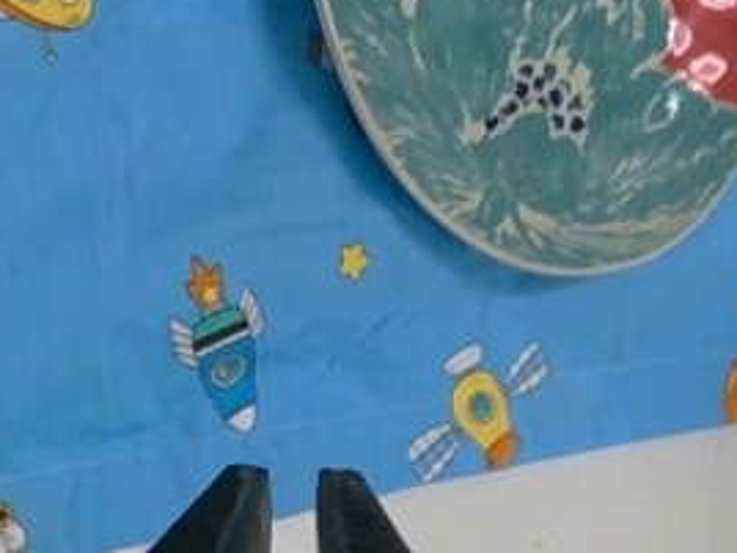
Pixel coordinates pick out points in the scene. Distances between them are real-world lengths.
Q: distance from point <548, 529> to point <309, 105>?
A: About 7.0 in
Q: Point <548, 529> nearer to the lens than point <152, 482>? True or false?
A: False
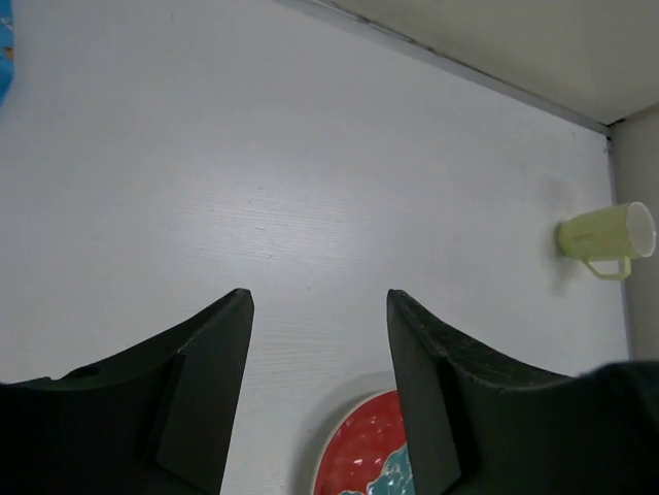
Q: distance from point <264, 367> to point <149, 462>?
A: About 13.3 in
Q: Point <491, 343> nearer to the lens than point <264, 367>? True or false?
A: False
